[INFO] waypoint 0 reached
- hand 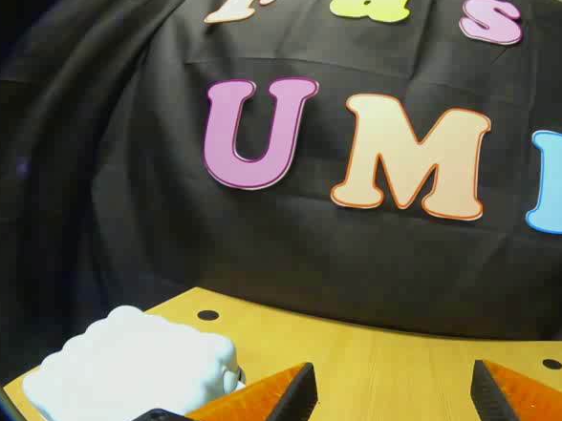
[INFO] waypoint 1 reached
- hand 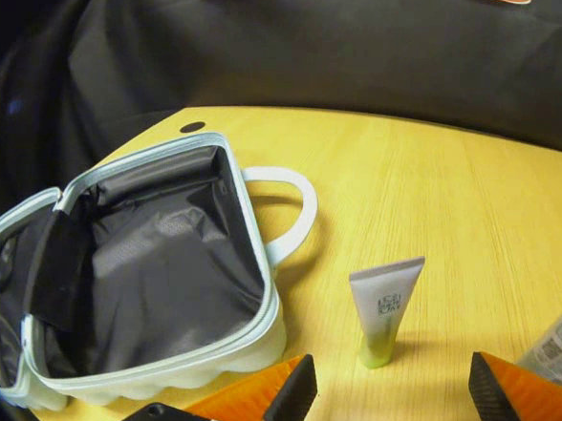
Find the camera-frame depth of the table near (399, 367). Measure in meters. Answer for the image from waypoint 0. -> 0.481 meters.
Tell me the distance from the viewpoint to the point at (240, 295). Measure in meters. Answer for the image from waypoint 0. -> 0.783 meters.
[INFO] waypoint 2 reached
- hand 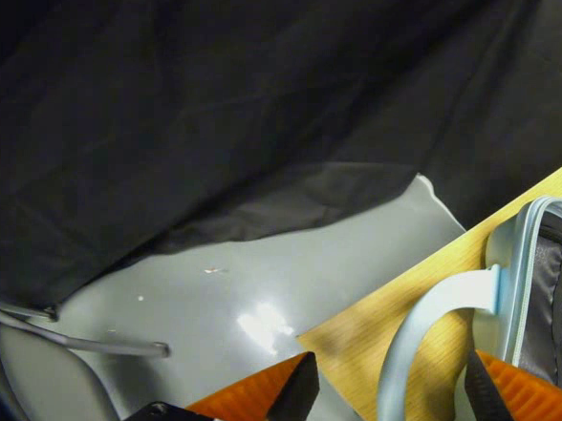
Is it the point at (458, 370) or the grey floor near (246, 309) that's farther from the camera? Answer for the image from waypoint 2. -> The grey floor near (246, 309).
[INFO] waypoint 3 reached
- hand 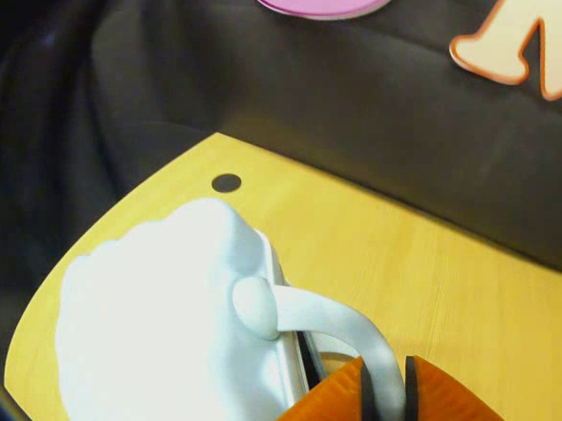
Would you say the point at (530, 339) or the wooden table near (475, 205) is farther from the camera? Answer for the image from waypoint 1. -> The wooden table near (475, 205).
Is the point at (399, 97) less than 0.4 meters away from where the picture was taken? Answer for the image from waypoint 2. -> No.
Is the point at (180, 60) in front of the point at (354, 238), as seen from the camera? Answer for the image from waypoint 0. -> No.
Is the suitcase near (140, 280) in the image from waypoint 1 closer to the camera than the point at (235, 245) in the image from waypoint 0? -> Yes.
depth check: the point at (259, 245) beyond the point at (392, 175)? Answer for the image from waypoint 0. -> Yes.
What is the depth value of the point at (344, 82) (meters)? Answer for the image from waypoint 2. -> 0.468 meters.
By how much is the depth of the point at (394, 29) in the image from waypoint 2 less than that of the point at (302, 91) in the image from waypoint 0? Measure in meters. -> 0.317 meters.
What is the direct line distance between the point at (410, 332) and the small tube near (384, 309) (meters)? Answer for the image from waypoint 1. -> 0.104 meters.
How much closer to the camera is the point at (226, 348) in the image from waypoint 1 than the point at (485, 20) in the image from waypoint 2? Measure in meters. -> 0.217 meters.
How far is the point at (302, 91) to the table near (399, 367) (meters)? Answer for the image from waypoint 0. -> 0.721 meters.
